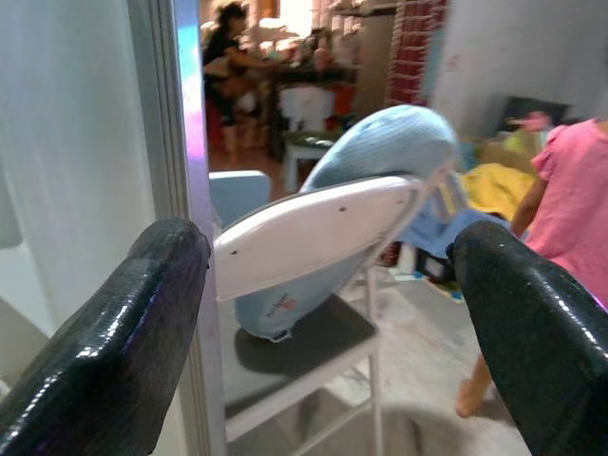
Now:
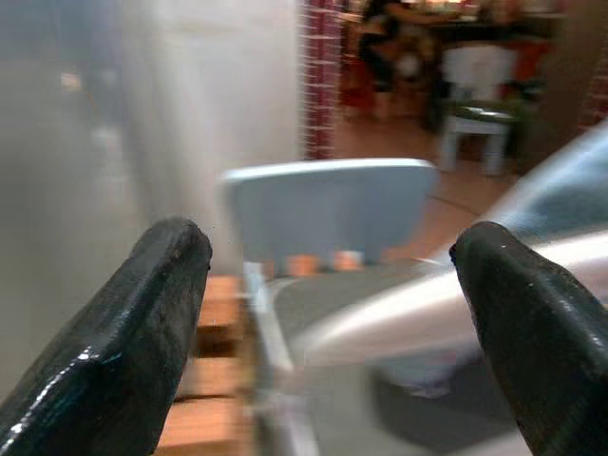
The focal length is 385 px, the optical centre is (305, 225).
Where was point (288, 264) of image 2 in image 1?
hidden
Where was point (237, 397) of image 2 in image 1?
hidden
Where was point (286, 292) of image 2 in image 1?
hidden
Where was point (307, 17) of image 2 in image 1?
hidden
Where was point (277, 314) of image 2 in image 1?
hidden
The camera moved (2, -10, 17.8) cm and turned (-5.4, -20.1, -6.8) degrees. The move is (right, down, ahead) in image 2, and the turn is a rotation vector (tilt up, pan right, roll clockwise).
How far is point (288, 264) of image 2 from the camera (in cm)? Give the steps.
In image 1: hidden, so can't triangulate
Estimated depth ≈ 72.7 cm
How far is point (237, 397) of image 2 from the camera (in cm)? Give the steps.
In image 1: hidden, so can't triangulate
Estimated depth ≈ 82.8 cm
